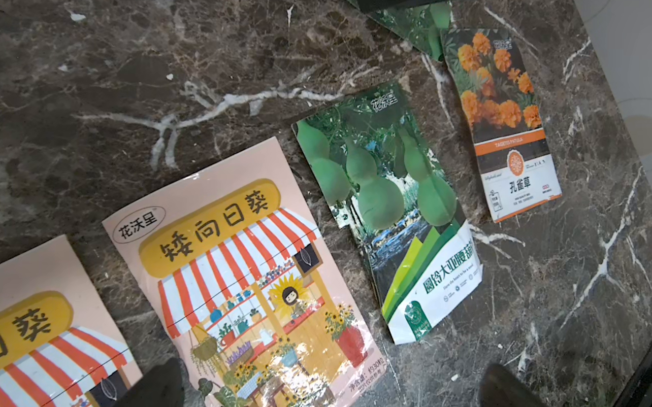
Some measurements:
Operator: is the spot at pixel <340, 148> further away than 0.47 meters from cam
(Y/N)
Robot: N
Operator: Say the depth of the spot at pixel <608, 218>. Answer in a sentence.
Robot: The depth of the spot at pixel <608, 218> is 0.396 meters.
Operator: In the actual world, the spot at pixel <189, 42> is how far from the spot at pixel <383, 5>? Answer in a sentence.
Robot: Measured point to point, the spot at pixel <189, 42> and the spot at pixel <383, 5> are 0.138 meters apart.
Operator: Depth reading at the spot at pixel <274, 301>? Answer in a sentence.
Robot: The spot at pixel <274, 301> sits 0.219 meters from the camera.
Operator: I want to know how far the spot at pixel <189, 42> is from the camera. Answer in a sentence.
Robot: Looking through the camera, the spot at pixel <189, 42> is about 0.221 meters away.
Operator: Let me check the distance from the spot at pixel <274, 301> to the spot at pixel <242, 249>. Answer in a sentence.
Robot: The estimated distance from the spot at pixel <242, 249> to the spot at pixel <274, 301> is 0.037 meters.
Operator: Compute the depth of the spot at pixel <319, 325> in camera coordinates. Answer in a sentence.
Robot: The spot at pixel <319, 325> lies at roughly 0.230 meters from the camera.
